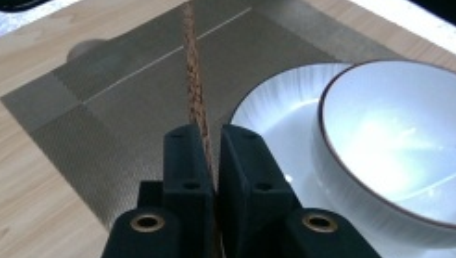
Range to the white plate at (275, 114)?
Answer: roughly 0.311m
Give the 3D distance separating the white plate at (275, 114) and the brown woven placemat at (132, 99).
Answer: roughly 0.115m
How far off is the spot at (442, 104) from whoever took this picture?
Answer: roughly 0.267m
